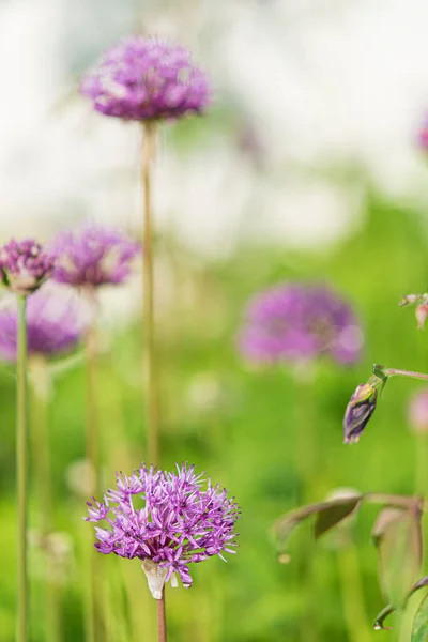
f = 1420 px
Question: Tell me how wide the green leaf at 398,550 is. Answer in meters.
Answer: approx. 0.022 m

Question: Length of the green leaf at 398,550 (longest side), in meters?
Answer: approx. 0.049 m

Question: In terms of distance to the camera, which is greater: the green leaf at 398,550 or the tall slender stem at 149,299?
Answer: the tall slender stem

